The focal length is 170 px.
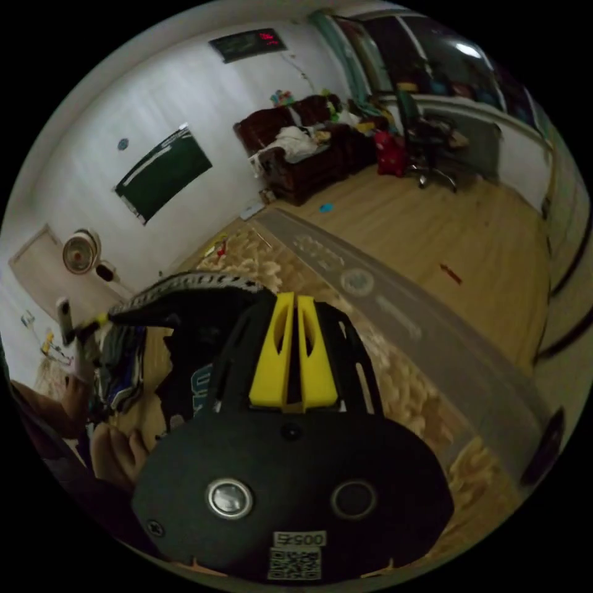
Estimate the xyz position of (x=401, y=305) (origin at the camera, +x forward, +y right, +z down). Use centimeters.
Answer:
(32.2, 21.8, 0.9)

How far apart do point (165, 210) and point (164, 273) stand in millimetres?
1043

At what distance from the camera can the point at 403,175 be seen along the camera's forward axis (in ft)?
4.58

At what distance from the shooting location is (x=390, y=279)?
1.205 ft

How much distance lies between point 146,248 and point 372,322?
311.3 centimetres

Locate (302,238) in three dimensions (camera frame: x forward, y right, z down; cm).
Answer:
(56.4, 1.9, -21.4)

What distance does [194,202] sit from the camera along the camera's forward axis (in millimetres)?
2003

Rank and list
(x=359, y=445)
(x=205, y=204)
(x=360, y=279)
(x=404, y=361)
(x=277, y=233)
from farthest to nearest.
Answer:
(x=205, y=204), (x=277, y=233), (x=360, y=279), (x=404, y=361), (x=359, y=445)

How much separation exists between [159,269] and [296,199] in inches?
94.86

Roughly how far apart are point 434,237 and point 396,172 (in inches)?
43.71

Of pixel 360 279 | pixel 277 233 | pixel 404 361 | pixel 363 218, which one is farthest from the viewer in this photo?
pixel 363 218

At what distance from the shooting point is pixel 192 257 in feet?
7.77

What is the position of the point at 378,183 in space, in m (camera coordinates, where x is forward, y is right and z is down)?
(1.439, 0.844, -1.226)

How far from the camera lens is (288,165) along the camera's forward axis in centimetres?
141.6

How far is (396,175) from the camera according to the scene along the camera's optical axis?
140.6 cm

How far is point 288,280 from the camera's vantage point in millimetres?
476

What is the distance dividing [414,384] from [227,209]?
9.423 feet

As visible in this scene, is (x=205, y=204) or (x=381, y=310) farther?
(x=205, y=204)

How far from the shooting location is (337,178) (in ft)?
5.64

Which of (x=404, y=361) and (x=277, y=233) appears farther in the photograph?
(x=277, y=233)

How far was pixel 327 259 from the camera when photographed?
46.5 centimetres

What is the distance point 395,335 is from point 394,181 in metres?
1.88

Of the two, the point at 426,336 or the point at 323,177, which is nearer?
the point at 426,336
